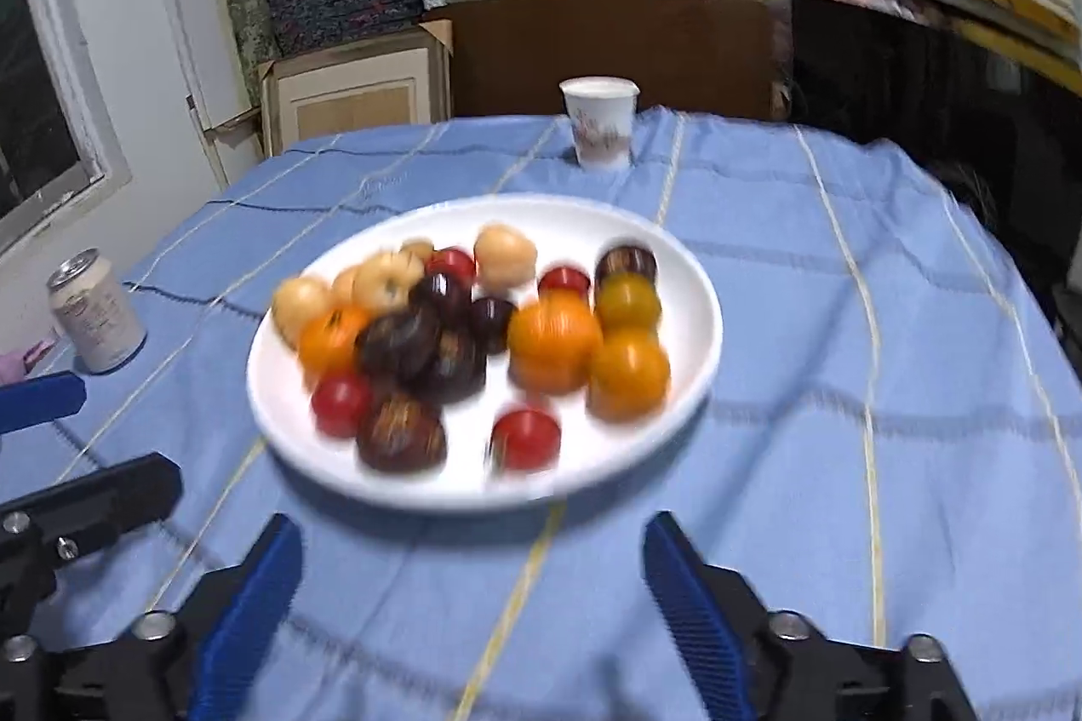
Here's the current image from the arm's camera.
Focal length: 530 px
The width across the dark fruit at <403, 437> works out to 39 mm.
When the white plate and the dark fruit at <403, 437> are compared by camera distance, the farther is the white plate.
